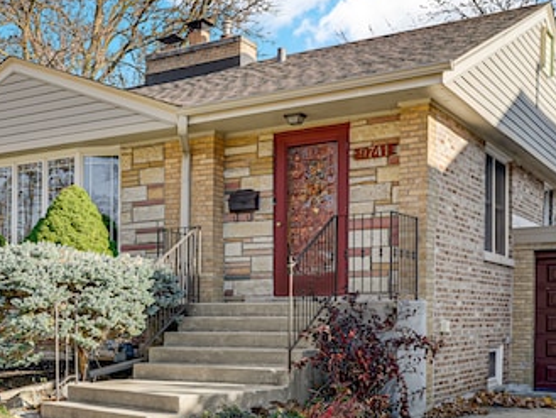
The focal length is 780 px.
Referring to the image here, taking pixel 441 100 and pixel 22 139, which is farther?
pixel 22 139

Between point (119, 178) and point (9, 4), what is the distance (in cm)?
1179

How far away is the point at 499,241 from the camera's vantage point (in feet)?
39.9

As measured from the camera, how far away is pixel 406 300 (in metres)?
8.86

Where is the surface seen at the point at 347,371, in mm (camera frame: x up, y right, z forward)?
(-1643, 695, 7870)

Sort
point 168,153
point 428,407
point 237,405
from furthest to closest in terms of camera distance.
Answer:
point 168,153 → point 428,407 → point 237,405

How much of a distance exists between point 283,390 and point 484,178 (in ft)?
17.0

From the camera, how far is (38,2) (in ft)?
68.1

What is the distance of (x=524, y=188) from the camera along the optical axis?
13.5 metres

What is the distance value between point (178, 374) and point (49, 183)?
15.4ft

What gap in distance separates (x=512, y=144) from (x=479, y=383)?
3476 mm

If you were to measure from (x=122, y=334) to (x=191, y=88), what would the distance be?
14.8ft

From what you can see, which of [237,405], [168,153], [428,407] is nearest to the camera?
[237,405]

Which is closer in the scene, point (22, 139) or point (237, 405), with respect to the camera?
point (237, 405)

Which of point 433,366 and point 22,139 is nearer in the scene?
point 433,366

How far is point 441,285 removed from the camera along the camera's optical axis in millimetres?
9662

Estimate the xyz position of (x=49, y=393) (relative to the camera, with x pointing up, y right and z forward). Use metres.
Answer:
(-2.05, -2.54, 8.34)

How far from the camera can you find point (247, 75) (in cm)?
1172

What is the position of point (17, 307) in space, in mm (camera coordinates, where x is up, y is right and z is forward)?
(-1010, -2690, 7758)

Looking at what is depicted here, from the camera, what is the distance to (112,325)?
322 inches

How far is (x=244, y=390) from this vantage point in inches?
293

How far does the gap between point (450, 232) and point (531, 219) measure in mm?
4315

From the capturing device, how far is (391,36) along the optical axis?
1202 cm
